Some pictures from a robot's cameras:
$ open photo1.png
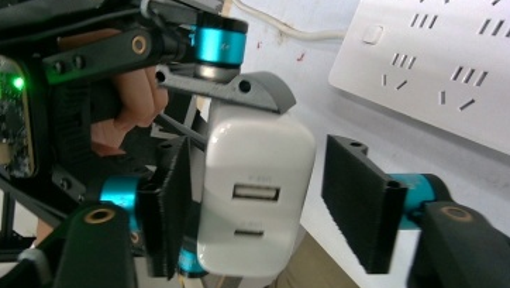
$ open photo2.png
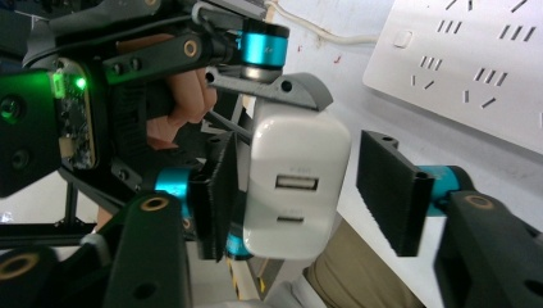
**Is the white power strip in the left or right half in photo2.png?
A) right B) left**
A)

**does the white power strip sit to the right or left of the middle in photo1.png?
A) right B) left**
A)

